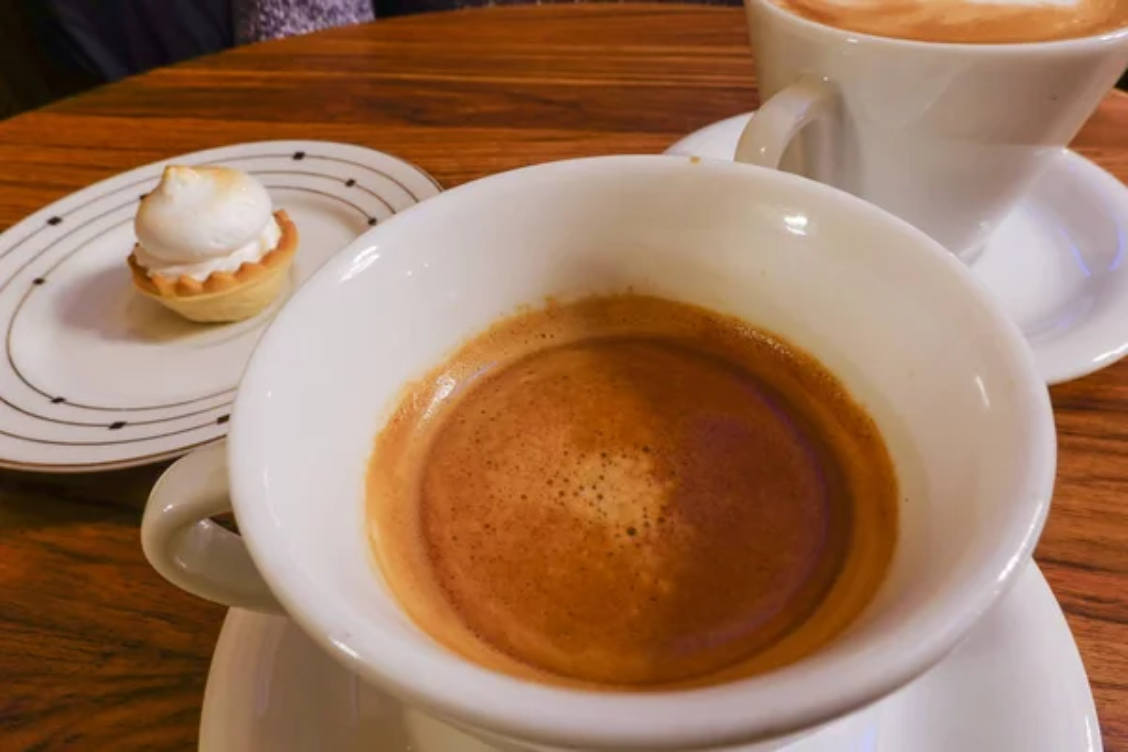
Question: The mini tart or pixel x=929, y=138, which one's closer?
Answer: Pixel x=929, y=138

Question: Camera distance of the meringue topping?
Answer: 38 cm

Question: Range to pixel x=1098, y=474?
Answer: 29 cm

Question: what is distance between the mini tart at x=224, y=284 and the meringue topping at x=203, y=222
Answer: 2 cm

